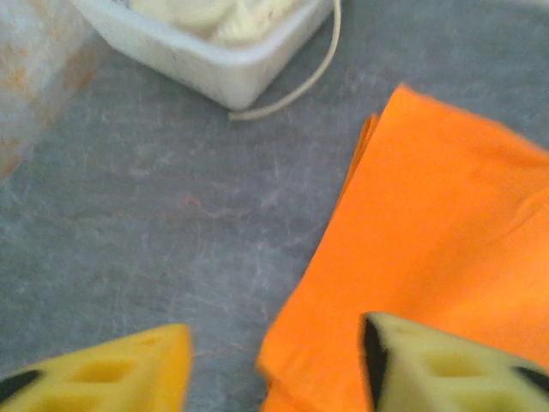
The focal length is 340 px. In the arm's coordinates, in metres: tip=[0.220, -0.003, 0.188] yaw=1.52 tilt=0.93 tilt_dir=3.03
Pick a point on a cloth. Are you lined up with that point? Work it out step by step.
Cloth: at (437, 232)
Spot straight below the gripper: (260, 360)
Offset right in the picture ≈ 0.148 m
Offset up in the picture ≈ 0.098 m
Picture right, in the arm's axes = (cos(yaw), sin(yaw)) = (cos(1.52), sin(1.52)) = (0.051, 0.999)
Picture up, in the arm's axes = (-sin(yaw), cos(yaw)) = (-0.999, 0.051)
Move = offset right × picture right + offset up × picture up = 0.148 × (0.051, 0.999) + 0.098 × (-0.999, 0.051) = (-0.090, 0.153) m
New position = tip + move = (0.220, -0.003) + (-0.090, 0.153) = (0.130, 0.150) m
Length of the move = √((-0.090)² + 0.153²) = 0.178 m
Lined up (within 0.02 m)? 0.178 ≥ 0.02, so no
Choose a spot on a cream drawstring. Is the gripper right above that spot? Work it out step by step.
Cream drawstring: at (304, 86)
Spot straight below the gripper: (260, 360)
Offset right in the picture ≈ 0.043 m
Offset up in the picture ≈ 0.262 m
Picture right, in the arm's axes = (cos(yaw), sin(yaw)) = (cos(1.52), sin(1.52)) = (0.051, 0.999)
Picture up, in the arm's axes = (-sin(yaw), cos(yaw)) = (-0.999, 0.051)
Move = offset right × picture right + offset up × picture up = 0.043 × (0.051, 0.999) + 0.262 × (-0.999, 0.051) = (-0.260, 0.056) m
New position = tip + move = (0.220, -0.003) + (-0.260, 0.056) = (-0.040, 0.053) m
Length of the move = √((-0.260)² + 0.056²) = 0.266 m
Lined up (within 0.02 m)? 0.266 ≥ 0.02, so no
